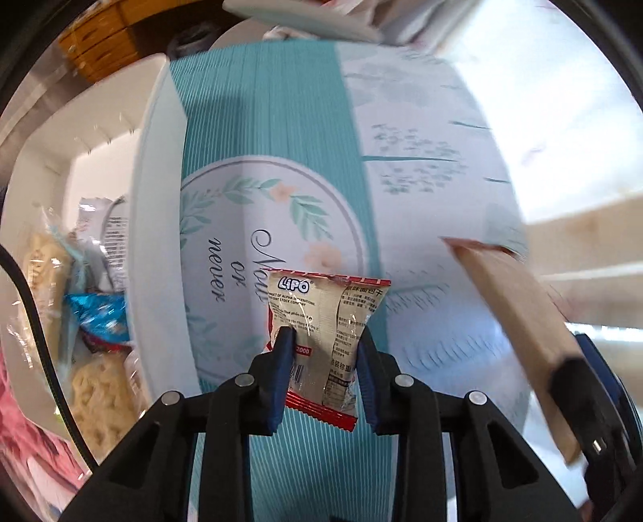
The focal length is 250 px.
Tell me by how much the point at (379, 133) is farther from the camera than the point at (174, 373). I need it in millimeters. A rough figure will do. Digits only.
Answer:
88
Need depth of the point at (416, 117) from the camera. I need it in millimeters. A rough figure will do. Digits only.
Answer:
232
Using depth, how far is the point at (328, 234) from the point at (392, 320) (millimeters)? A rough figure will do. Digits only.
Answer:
93
